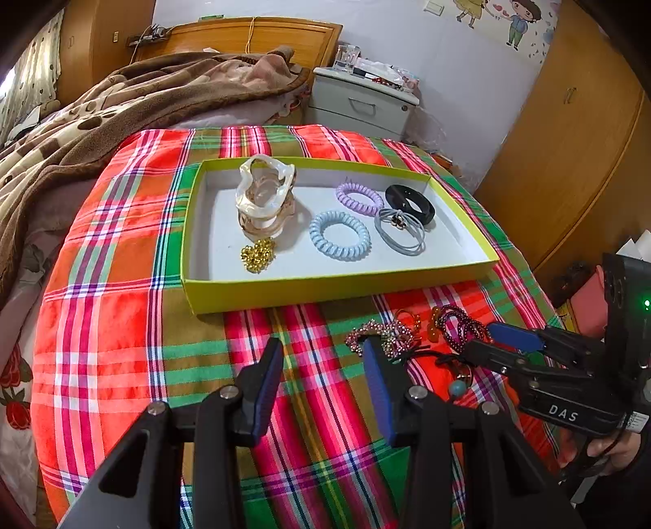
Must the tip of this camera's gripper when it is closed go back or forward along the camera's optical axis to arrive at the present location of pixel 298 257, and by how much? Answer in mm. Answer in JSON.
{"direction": "forward", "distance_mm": 61}

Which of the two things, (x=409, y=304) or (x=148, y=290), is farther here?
(x=409, y=304)

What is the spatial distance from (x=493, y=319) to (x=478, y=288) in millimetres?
38

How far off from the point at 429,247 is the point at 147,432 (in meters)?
0.264

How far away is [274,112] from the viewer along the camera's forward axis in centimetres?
64.2

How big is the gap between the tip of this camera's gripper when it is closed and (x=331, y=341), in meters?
0.031

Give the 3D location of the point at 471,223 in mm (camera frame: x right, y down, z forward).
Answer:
(170, -64, 243)

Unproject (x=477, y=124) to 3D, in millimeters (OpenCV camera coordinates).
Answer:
(866, -864, 996)

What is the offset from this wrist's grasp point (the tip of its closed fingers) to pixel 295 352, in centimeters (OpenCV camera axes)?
(-1.6, 1.0, 2.0)

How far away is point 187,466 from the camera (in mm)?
92

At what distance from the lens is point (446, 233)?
27.0 centimetres

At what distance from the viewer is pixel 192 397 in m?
0.116

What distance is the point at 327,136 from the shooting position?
0.346m

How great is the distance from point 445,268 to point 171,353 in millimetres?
203

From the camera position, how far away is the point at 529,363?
114 mm

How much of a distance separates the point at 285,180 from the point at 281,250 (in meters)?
0.062

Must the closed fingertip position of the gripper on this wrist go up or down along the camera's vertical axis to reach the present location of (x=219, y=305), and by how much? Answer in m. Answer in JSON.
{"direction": "up", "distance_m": 0.019}

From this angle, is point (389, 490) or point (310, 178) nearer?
point (389, 490)

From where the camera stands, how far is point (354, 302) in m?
0.182

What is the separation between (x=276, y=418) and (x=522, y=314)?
0.287 meters

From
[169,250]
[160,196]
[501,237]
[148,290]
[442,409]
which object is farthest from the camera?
[501,237]

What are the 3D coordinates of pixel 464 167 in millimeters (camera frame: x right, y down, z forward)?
(845, -667, 1205)

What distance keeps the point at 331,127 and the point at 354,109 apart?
0.400ft

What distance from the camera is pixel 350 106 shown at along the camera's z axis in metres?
0.768

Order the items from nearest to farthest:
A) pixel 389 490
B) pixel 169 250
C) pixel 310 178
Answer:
pixel 389 490
pixel 169 250
pixel 310 178

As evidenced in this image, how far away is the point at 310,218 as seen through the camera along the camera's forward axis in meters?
0.223

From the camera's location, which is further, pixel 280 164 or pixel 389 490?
pixel 280 164
